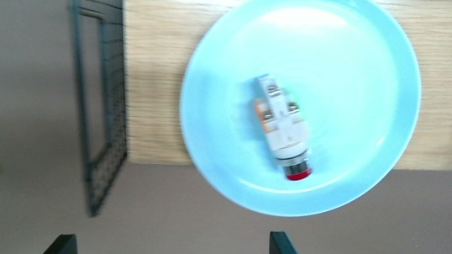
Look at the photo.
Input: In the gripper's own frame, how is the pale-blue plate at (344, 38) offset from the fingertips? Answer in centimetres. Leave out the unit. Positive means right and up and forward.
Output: +12.6, +11.5, +9.8
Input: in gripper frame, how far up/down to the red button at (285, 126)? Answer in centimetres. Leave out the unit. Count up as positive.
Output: +4.9
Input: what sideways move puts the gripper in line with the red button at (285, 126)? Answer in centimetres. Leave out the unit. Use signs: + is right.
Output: +7.4
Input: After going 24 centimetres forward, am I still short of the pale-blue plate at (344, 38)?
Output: nope
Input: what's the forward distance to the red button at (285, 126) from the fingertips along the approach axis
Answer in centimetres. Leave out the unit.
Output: 7.3
